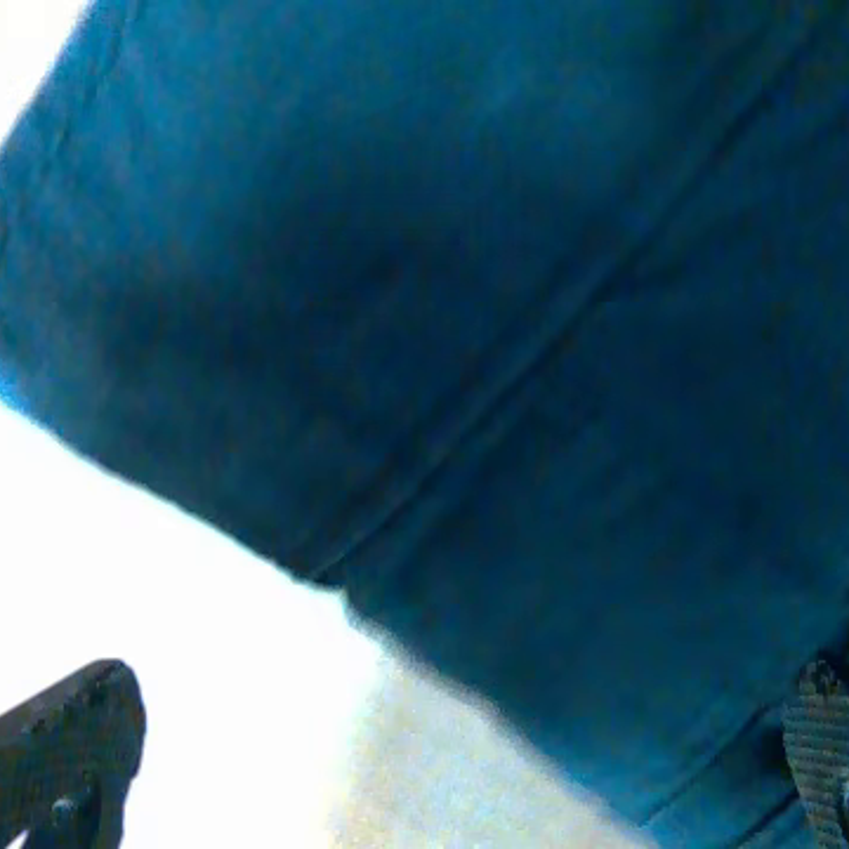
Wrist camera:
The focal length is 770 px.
pre-approach gripper alignment for the garment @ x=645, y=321 (centimetres; count right and down as positive) = (+2, -4)
the garment distance from viewpoint (centimetres) = 10
